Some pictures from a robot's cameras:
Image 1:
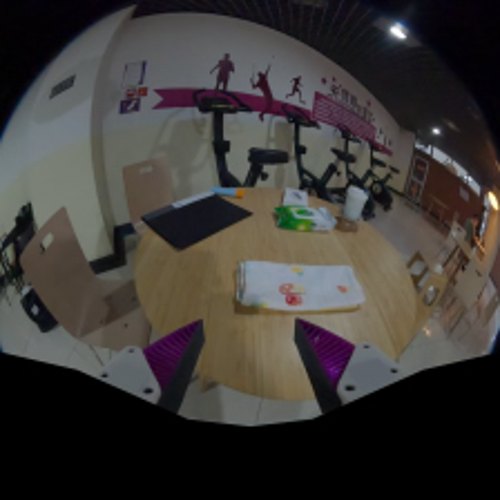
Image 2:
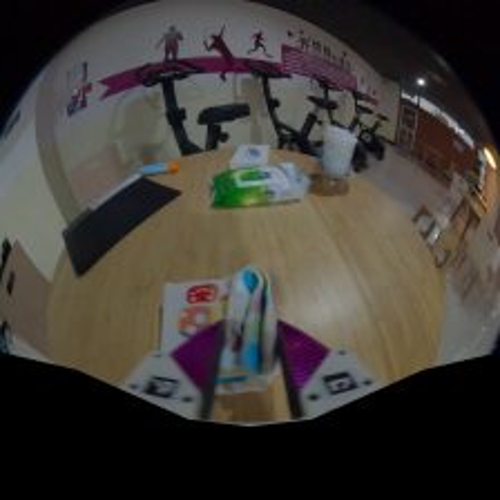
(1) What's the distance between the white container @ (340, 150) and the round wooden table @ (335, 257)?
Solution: About 279 mm.
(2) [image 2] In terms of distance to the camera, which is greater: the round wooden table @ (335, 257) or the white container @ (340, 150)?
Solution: The white container.
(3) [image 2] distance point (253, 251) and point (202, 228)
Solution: That's roughly 111 mm.
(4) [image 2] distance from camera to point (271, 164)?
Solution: 552 mm, roughly.
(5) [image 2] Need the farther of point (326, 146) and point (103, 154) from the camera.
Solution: It would be point (103, 154).
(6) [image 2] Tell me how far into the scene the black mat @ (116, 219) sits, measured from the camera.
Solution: Looks like 380 mm.
